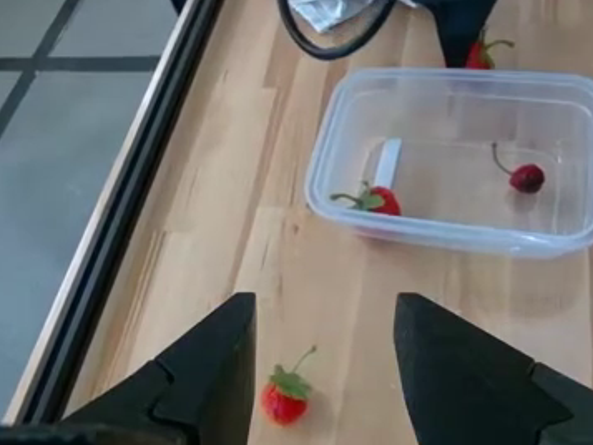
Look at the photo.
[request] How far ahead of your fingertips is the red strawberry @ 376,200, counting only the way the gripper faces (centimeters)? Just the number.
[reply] 25.7
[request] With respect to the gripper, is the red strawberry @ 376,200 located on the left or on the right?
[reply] right
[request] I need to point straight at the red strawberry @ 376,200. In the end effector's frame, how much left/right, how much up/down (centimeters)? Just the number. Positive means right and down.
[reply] 5.0, 5.3
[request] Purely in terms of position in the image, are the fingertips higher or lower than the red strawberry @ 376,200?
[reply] lower
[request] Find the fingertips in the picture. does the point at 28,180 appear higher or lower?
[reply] higher
